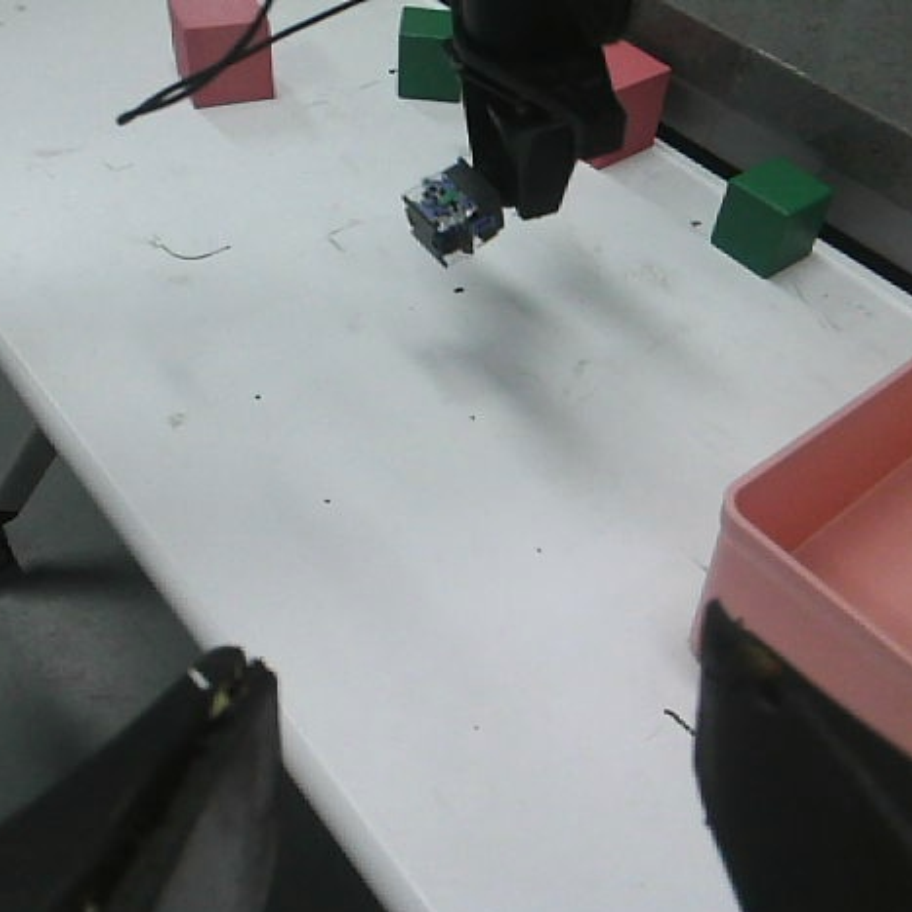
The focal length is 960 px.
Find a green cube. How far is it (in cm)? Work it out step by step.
Position in the image: (774, 206)
Edge pixels: (746, 263), (795, 166)
Size in pixels = sqrt((795 - 746)^2 + (263 - 166)^2) = 109 px
Physical size ≈ 6.7 cm
Distance from the camera = focal length * physical size / size in pixels = 960 * 6.7 / 109 = 59.0 cm
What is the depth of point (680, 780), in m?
0.402
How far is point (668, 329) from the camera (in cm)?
58.8
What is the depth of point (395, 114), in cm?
72.0
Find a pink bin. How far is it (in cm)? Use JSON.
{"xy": [905, 555], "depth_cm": 48.0}
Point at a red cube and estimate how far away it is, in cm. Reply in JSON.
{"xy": [639, 77], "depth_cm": 66.2}
